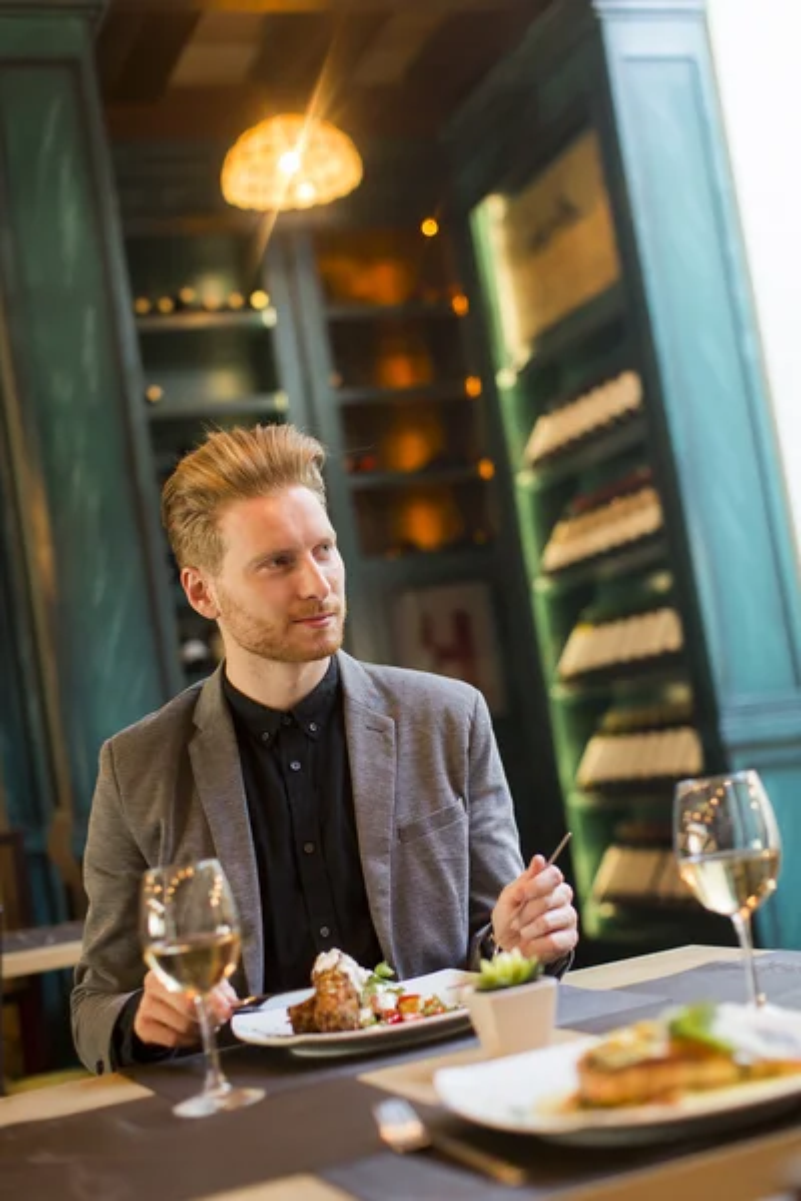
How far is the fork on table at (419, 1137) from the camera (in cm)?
114.7
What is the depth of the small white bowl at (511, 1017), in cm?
135.9
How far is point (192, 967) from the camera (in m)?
1.358
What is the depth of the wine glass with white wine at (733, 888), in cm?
136.9
